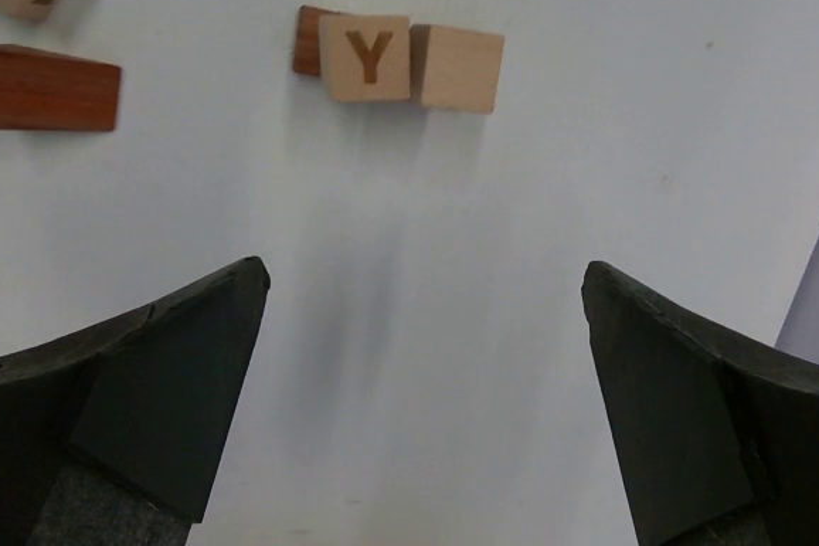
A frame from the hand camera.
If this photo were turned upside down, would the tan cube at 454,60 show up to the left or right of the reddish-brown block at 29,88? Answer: left
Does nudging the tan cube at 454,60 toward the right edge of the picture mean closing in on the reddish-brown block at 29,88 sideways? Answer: no
